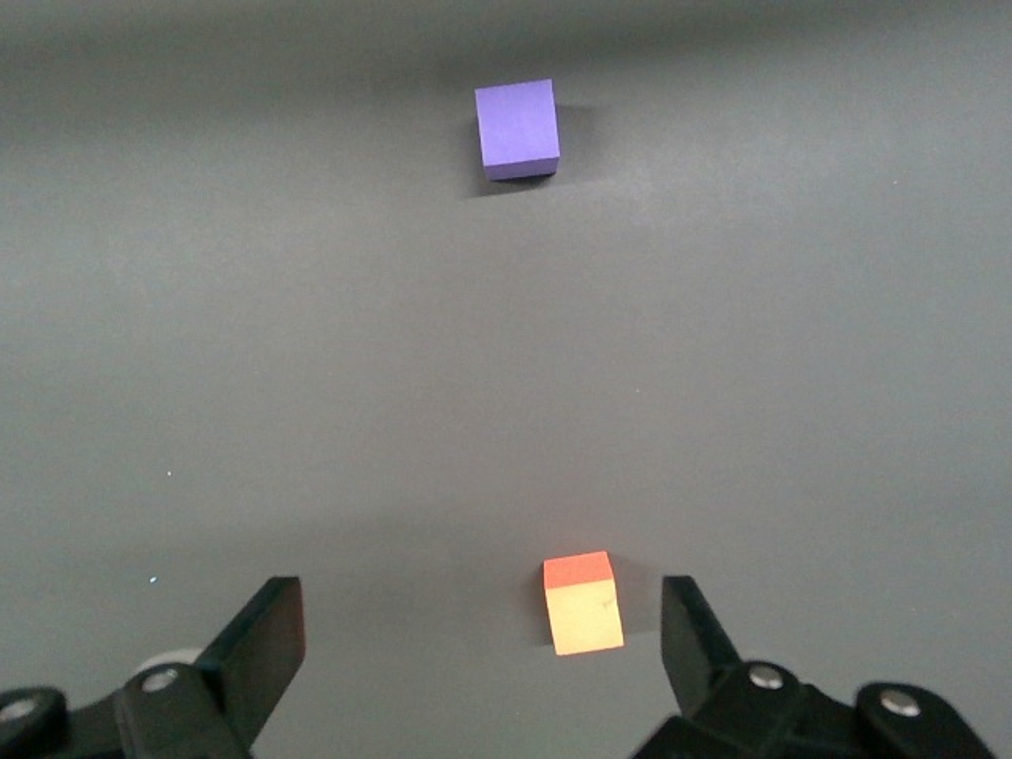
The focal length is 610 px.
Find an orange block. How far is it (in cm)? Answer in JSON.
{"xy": [581, 596], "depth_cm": 53.2}
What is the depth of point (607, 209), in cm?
54.2
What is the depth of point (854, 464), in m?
0.564
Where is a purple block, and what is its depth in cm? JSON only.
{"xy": [517, 130], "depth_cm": 47.8}
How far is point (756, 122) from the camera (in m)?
0.528
